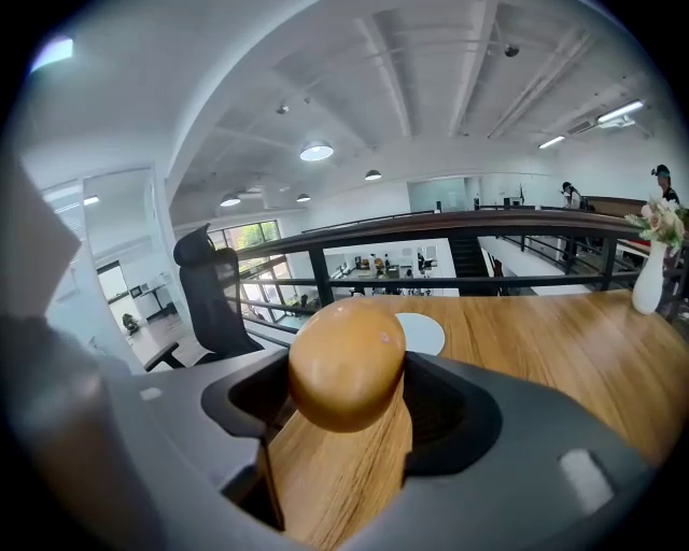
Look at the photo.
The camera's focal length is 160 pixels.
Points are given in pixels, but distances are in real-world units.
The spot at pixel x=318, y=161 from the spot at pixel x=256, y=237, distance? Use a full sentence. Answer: The segment joining the spot at pixel x=318, y=161 and the spot at pixel x=256, y=237 has a length of 3.67 m.
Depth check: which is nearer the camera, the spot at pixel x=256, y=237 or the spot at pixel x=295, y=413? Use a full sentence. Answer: Comparing how far the spot at pixel x=256, y=237 and the spot at pixel x=295, y=413 are from the camera, the nearer is the spot at pixel x=295, y=413.
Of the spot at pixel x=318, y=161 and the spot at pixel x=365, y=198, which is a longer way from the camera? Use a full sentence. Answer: Of the pair the spot at pixel x=318, y=161 and the spot at pixel x=365, y=198, the one farther out is the spot at pixel x=365, y=198.
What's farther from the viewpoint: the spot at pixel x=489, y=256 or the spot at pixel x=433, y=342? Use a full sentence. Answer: Between the spot at pixel x=489, y=256 and the spot at pixel x=433, y=342, the greater distance from the camera belongs to the spot at pixel x=489, y=256.
